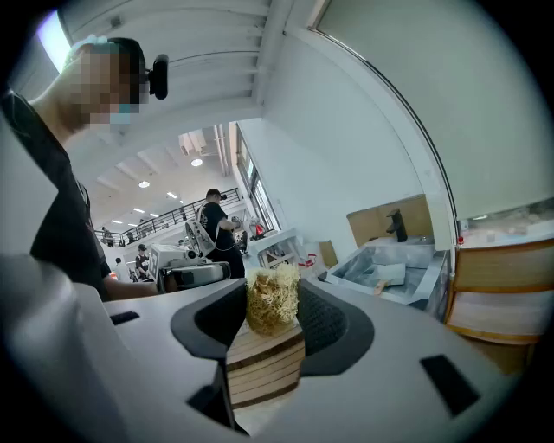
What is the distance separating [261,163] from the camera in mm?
2612

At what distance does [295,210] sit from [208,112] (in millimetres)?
1863

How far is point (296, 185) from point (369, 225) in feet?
3.454

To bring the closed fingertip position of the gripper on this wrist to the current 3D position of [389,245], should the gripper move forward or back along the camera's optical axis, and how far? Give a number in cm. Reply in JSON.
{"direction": "forward", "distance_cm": 46.3}

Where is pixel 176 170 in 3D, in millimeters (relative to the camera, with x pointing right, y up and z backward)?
(-4778, 2184, -5171)

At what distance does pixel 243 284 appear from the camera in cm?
9.7

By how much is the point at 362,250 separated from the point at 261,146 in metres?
2.369

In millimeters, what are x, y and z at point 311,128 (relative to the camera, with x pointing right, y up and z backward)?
(323, 806, -1040)

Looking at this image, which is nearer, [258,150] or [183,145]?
[258,150]

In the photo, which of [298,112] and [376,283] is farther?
[298,112]

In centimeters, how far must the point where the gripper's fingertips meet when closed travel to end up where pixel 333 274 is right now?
64.9

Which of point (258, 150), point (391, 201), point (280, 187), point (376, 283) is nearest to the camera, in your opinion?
point (376, 283)

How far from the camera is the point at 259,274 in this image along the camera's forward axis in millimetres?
102

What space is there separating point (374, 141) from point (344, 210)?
584 millimetres

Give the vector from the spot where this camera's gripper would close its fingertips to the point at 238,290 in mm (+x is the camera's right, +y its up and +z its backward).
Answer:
(-22, -4, 16)

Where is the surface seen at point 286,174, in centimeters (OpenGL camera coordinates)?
(14.7, 60.6, -182.0)

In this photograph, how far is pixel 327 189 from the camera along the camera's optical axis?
114.7cm

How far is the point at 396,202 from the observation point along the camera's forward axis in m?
0.586

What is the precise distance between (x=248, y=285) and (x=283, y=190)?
206.3 centimetres

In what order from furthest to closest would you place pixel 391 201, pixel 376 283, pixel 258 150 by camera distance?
1. pixel 258 150
2. pixel 391 201
3. pixel 376 283

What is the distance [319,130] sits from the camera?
37.92 inches

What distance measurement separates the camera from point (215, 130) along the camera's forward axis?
13.598ft

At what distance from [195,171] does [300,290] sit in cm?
713.2

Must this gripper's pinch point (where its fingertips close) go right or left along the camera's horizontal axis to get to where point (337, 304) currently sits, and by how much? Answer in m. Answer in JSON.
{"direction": "right", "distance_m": 0.042}

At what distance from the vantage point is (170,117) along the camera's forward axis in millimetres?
1207

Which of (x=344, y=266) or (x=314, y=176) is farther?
(x=314, y=176)

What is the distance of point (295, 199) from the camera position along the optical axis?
1802 mm
